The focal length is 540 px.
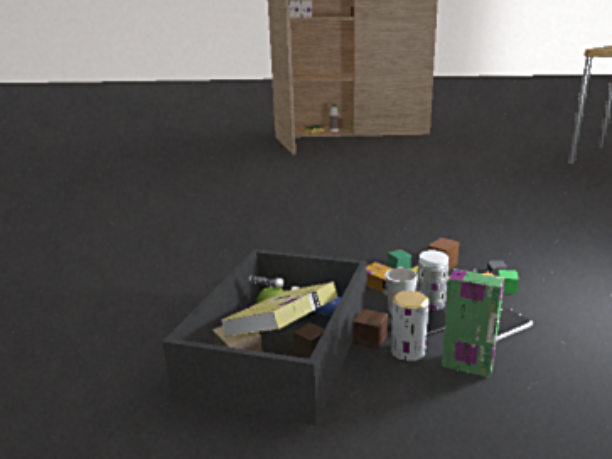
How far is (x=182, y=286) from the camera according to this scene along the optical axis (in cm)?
133.2

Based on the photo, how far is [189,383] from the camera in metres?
0.906

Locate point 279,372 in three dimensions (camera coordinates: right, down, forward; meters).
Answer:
(-0.042, 0.224, 0.837)

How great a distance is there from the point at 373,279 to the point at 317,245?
11.98 inches

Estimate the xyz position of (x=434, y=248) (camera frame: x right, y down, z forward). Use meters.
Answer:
(0.325, 0.050, 1.342)

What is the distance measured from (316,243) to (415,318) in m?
0.618

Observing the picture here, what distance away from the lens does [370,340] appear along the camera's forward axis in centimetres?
104.5

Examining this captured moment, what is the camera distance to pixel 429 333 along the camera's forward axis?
1.079 metres

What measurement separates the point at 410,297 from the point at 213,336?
38.4cm

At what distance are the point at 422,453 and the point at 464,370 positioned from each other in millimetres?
225

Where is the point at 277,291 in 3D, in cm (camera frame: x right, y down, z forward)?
(-5.9, 13.1, 113.3)

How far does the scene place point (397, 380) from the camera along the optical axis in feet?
3.124

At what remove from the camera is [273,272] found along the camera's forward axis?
1215 mm

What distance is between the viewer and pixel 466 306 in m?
0.919

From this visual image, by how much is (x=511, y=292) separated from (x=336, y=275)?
0.421 meters

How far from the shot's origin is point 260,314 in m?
0.917

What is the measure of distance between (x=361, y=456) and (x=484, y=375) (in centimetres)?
29.9

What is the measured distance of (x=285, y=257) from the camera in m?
1.191
